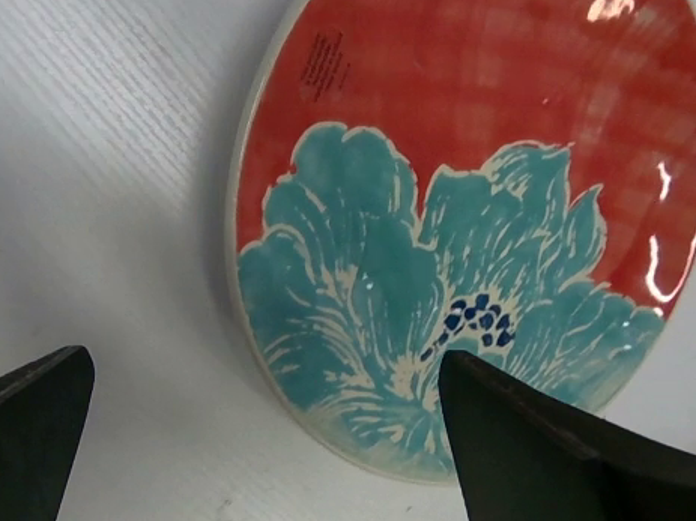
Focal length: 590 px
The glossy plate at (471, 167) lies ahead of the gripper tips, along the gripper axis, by 95 millimeters.
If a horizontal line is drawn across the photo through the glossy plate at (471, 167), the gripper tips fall below it.
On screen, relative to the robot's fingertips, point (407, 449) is lower.
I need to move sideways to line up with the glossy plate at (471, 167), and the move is 74 millimeters right.
